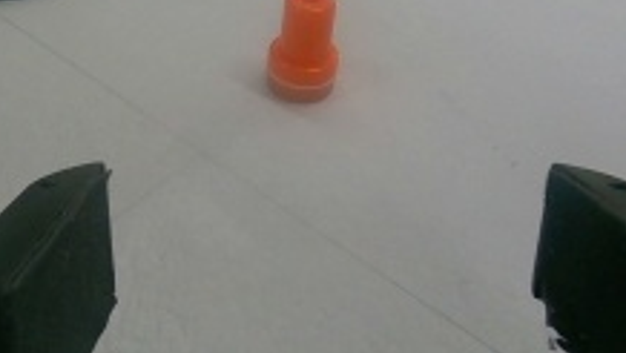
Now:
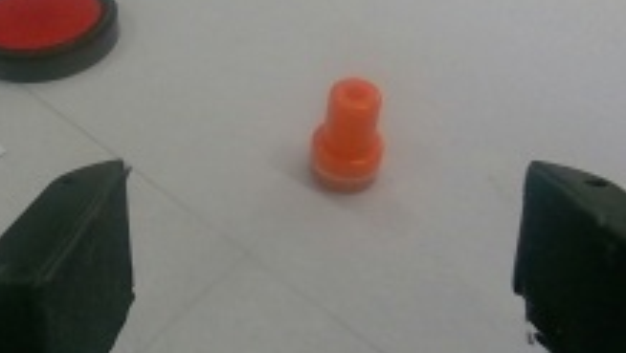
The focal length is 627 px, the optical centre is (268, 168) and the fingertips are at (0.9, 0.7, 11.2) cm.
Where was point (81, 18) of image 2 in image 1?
out of view
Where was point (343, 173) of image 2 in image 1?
[298, 81]
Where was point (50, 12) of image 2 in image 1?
out of view
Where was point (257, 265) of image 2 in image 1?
[215, 164]
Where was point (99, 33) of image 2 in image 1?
out of view
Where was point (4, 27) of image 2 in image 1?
out of view
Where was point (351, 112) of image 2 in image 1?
[306, 15]
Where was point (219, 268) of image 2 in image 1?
[173, 164]
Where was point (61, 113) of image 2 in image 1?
[20, 27]
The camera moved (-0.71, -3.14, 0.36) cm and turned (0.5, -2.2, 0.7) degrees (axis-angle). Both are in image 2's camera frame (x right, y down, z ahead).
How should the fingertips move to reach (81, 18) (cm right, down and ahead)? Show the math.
In image 1: out of view, so can't triangulate
Depth ~ 27.9 cm
Right of the camera = (x - centre x) * depth / focal length = (81 - 268) * 27.9 / 627 = -8.3 cm
Down from the camera = (y - centre y) * depth / focal length = (18 - 168) * 27.9 / 627 = -6.7 cm
From the fingertips = (right, down, depth) - fingertips = (-8.3, -6.7, 27.9) - (0.9, 0.7, 11.2) = (-9.2, -7.4, 16.7) cm
Would the fingertips close on that exact spot? no
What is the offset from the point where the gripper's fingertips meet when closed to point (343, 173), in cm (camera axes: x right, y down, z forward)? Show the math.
In image 1: (298, 81)
Lens distortion: small
Without the rotation = (298, 81) rotated by (-0.5, 2.2, -0.7) degrees = (321, 86)
Parallax in y = 86 - 173 = -87 px
Pixels from centre = 86 - 168 = -82 px
Depth = (focal length * move down - pixels from centre * move ahead) / parallax = (627 * (-3.14) - (-82) * 0.36) / (-87) = (-1968.78 - (-29.52)) / (-87) = -1939.26 / (-87) = 22.3 cm
Right of the camera = (x - centre x) * depth / focal length = (343 - 268) * 22.3 / 627 = 2.7 cm
Down from the camera = (y - centre y) * depth / focal length = (173 - 168) * 22.3 / 627 = 0.2 cm
From the fingertips = (right, down, depth) - fingertips = (2.7, 0.2, 22.3) - (0.9, 0.7, 11.2) = (1.8, -0.5, 11.1) cm
Would the fingertips close on that exact spot? no
